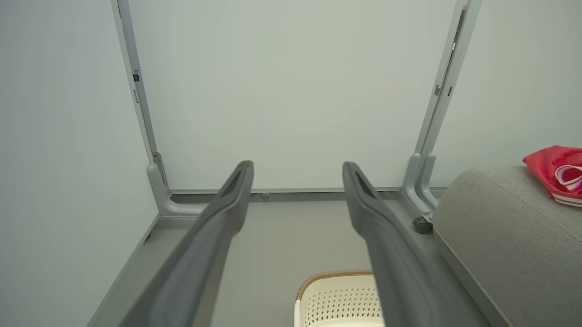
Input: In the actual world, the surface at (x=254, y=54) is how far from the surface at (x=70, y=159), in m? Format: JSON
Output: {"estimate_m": 0.502}
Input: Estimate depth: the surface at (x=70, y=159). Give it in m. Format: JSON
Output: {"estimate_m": 0.381}
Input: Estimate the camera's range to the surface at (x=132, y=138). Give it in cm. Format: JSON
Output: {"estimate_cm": 57.0}
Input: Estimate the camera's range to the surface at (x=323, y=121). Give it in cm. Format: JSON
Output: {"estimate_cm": 76.9}
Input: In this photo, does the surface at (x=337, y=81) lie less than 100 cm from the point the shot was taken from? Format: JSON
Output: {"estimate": true}
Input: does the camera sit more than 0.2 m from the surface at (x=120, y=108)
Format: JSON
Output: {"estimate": true}
